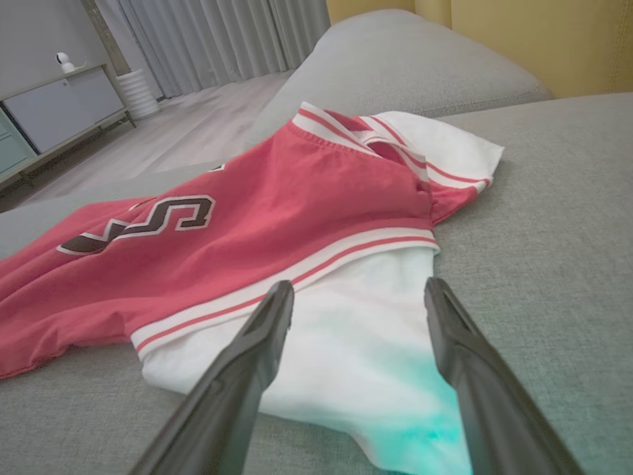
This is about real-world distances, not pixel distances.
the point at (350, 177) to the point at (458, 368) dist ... 12.7 cm
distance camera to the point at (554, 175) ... 20.5 cm
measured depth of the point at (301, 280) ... 17.9 cm
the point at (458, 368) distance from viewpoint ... 7.1 cm
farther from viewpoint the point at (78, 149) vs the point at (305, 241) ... The point at (78, 149)
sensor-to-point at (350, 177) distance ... 18.0 cm
